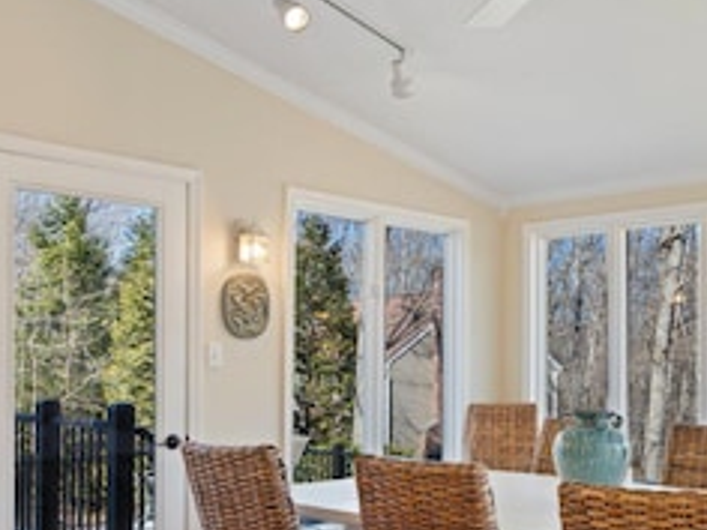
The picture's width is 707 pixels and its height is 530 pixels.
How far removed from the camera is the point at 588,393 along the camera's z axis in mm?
5143

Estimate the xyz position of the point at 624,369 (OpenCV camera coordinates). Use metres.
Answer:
(1.57, 0.60, 4.97)

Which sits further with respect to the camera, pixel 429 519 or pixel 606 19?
pixel 606 19

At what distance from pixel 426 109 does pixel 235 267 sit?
1255mm

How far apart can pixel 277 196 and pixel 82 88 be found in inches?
38.3

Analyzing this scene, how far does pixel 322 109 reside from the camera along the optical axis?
499 cm

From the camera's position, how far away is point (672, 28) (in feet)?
11.4

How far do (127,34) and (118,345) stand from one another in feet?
4.48

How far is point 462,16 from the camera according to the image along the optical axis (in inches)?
151

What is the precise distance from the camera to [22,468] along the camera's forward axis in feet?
13.3

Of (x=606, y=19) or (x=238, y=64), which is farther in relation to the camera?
(x=238, y=64)

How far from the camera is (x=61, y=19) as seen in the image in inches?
169

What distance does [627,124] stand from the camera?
436cm

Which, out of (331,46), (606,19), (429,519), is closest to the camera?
(429,519)

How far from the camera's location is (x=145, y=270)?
14.5ft

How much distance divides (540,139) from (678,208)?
854 mm

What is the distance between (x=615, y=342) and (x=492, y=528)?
10.7ft

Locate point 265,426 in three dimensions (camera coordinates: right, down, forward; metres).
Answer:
(-0.41, 0.82, 4.68)

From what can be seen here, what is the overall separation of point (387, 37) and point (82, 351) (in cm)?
189

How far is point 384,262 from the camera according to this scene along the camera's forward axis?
5.26 m

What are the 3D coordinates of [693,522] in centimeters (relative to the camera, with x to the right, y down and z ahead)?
(60, 46, 148)

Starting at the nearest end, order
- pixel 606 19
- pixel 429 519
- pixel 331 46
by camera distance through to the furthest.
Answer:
pixel 429 519 < pixel 606 19 < pixel 331 46

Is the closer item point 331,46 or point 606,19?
point 606,19
